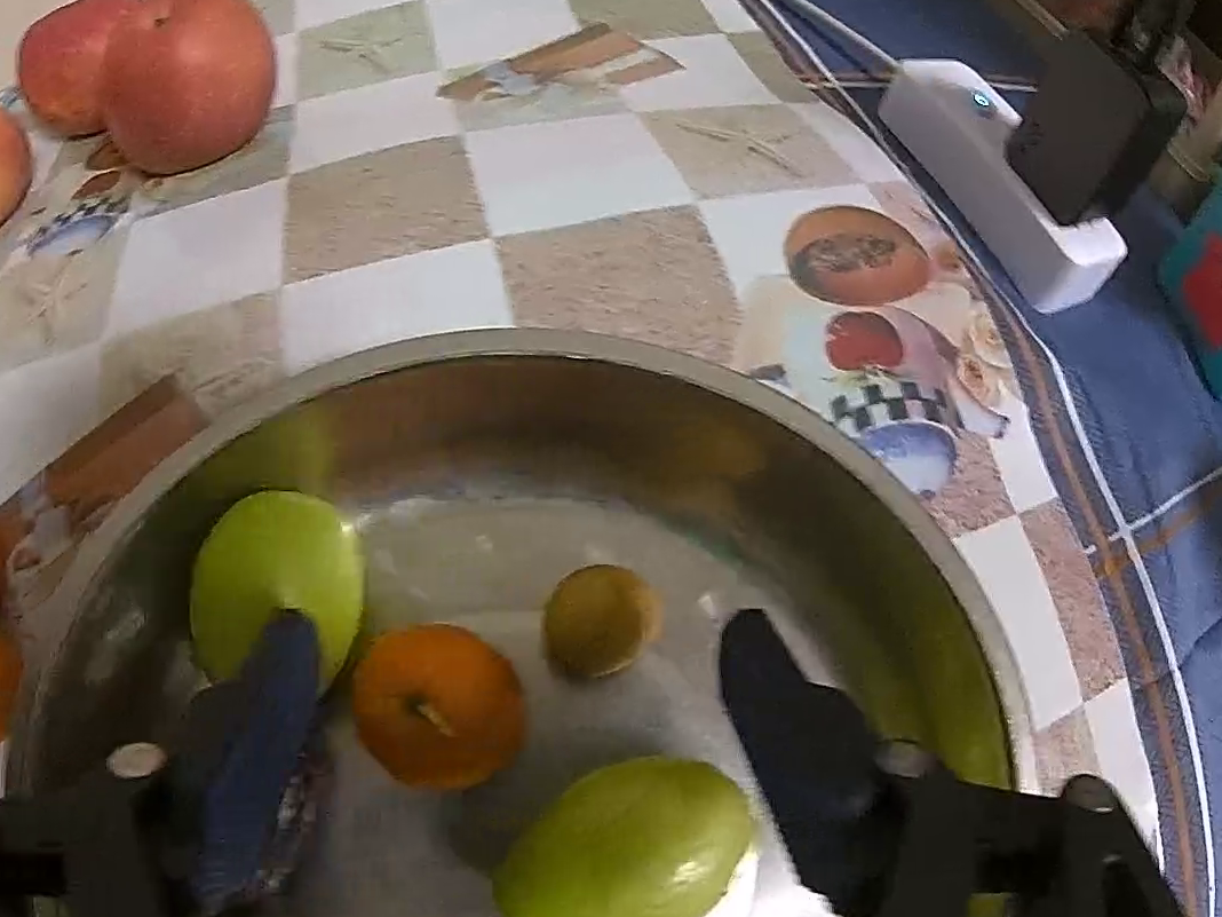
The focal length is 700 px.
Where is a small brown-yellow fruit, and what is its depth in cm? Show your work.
Position in the image: (601, 621)
Endpoints: (541, 622), (659, 622)
Span in the image = 659 − 541 = 118 px
Real span ≈ 2.7 cm
Depth = focal length × real span ÷ span in the image = 700 × 2.7 ÷ 118 = 16.0 cm
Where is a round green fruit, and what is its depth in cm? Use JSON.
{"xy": [278, 580], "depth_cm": 14.1}
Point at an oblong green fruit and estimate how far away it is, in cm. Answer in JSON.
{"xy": [621, 855], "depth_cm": 11.2}
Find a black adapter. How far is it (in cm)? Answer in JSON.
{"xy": [1079, 134], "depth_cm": 16.3}
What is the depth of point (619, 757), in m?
0.153
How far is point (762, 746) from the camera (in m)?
0.082
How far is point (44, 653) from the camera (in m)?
0.136
